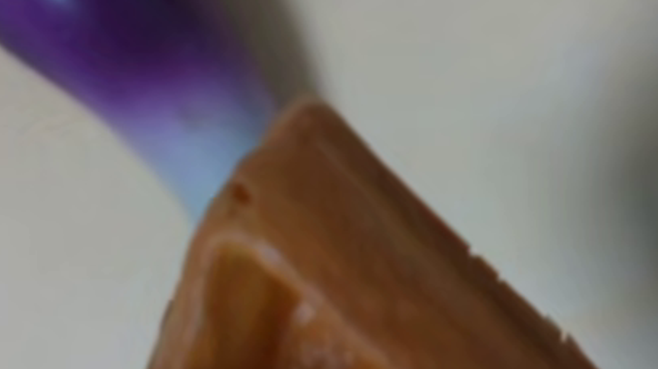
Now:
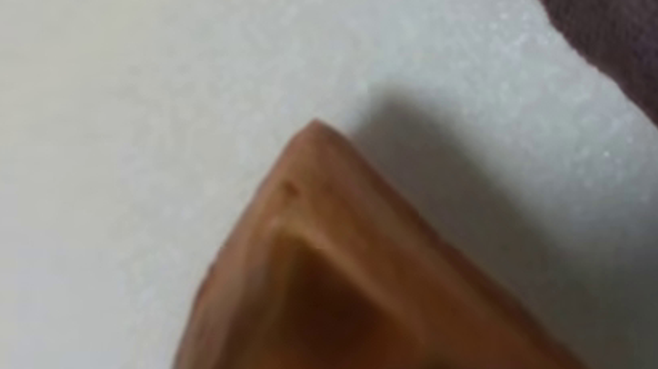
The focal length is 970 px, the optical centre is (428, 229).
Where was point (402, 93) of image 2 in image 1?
out of view
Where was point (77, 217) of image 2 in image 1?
out of view
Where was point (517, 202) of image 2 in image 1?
out of view
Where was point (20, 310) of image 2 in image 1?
out of view
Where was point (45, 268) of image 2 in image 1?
out of view
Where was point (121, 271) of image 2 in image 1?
out of view
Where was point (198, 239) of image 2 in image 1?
out of view
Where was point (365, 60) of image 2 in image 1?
out of view
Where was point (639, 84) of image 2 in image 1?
out of view
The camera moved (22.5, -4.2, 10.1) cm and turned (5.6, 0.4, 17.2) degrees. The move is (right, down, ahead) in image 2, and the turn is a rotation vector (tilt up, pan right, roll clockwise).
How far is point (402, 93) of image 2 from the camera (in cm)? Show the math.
Same point in image 1: out of view, so can't triangulate
Estimated depth ~ 14.6 cm
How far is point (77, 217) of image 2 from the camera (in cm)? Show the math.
Same point in image 1: out of view, so can't triangulate
Estimated depth ~ 14.9 cm
